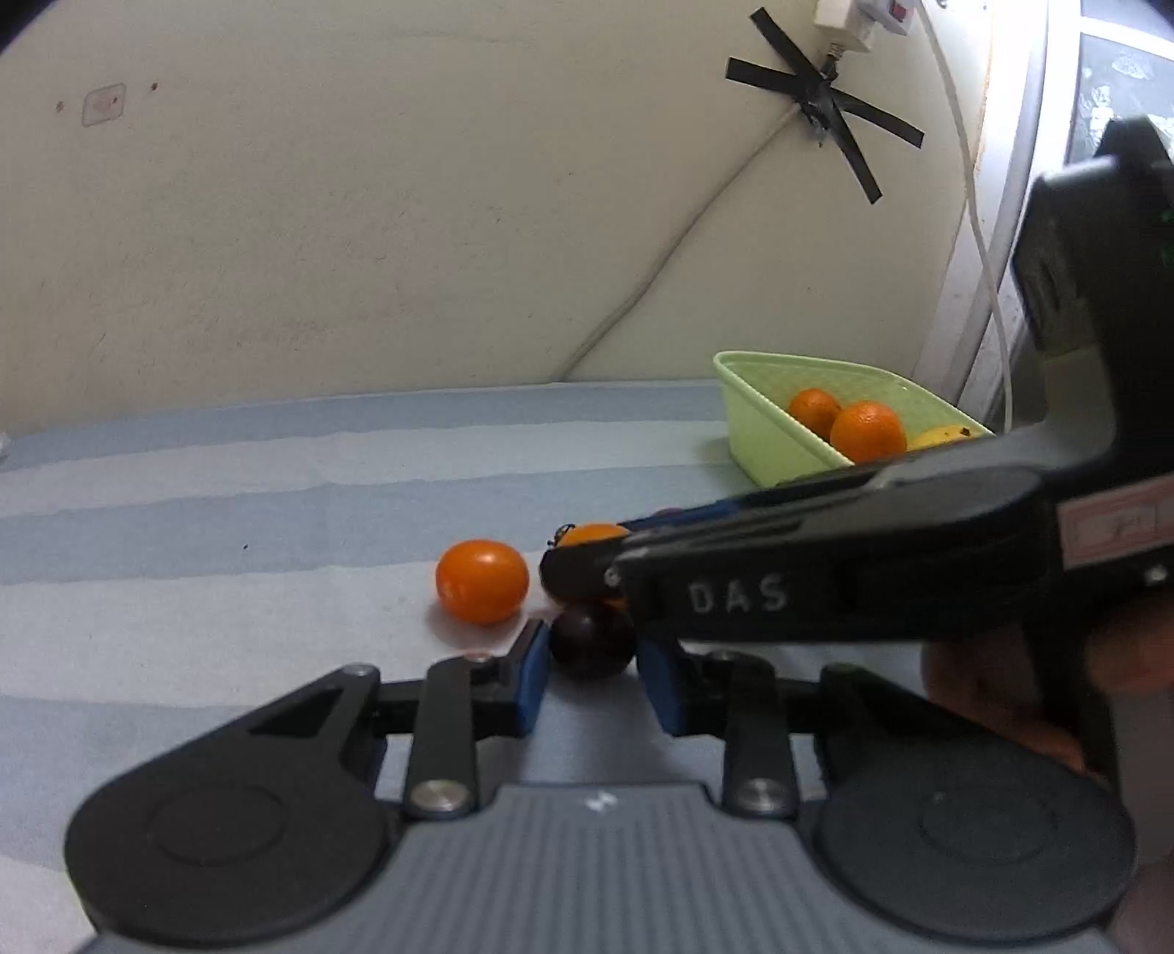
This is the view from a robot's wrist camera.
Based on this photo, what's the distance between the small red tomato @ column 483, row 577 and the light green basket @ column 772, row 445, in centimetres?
16.0 centimetres

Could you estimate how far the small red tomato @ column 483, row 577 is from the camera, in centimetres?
16.8 centimetres

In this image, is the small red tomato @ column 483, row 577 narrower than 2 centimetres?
no

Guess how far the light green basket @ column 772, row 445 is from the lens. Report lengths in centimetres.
25.8 centimetres

